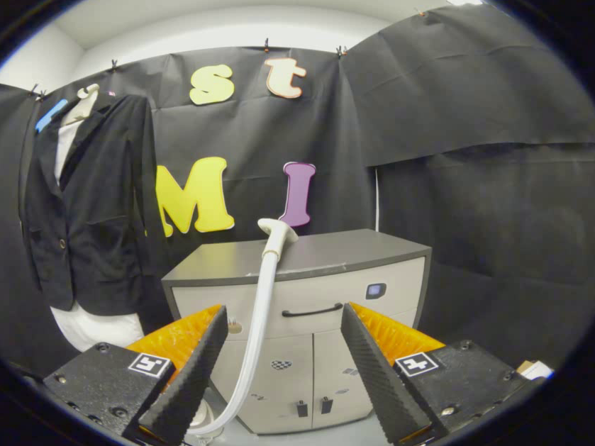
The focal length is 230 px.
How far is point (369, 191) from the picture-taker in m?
0.923

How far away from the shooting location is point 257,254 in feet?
1.667

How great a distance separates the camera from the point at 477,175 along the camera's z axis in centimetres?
51.7

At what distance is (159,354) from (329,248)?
0.476 meters

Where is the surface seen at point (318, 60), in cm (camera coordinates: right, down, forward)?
(10.5, -84.7, 80.7)

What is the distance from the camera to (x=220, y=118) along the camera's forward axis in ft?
2.543

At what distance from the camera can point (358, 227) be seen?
37.34 inches

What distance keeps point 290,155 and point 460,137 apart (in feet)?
2.039

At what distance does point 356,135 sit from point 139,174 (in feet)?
2.723

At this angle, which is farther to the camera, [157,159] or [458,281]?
[157,159]

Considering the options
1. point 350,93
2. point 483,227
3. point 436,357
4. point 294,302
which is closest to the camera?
point 436,357

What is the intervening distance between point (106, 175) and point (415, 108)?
2.961ft

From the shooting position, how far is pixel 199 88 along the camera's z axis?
71.0 centimetres

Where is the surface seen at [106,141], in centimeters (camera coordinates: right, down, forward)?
(-39.4, -19.7, 33.0)

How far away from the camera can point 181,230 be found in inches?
32.35

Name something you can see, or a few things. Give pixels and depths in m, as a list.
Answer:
- grey cabinet [317,314]: 0.411 m
- dark jacket [86,208]: 0.323 m

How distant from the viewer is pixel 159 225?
0.456m

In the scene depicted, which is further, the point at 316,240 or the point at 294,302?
the point at 316,240
